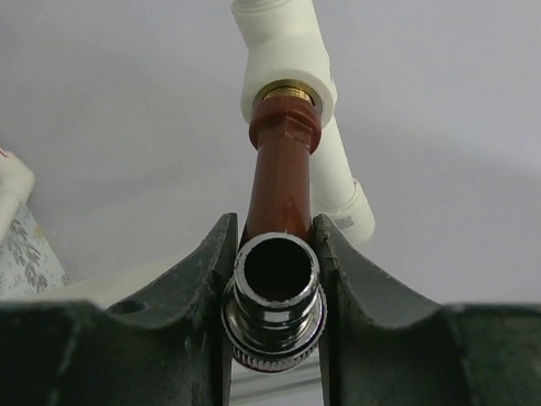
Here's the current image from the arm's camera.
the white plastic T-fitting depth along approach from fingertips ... 2.7 inches
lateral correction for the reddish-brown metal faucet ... Right by 0.1 inches
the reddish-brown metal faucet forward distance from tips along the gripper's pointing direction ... 0.5 inches
